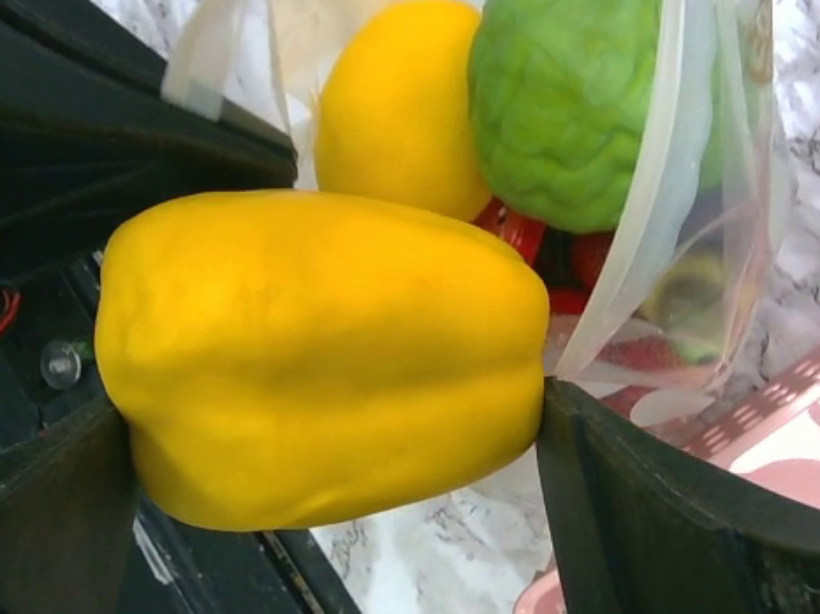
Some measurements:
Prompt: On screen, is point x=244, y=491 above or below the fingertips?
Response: below

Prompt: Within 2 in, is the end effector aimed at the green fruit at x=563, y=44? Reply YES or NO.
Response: NO

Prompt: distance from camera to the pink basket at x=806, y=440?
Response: approximately 11.7 in

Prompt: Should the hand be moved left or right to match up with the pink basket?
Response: right

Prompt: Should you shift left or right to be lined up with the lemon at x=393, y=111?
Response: right

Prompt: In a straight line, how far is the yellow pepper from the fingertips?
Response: approximately 1.2 in

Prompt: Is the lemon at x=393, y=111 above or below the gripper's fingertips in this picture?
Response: above

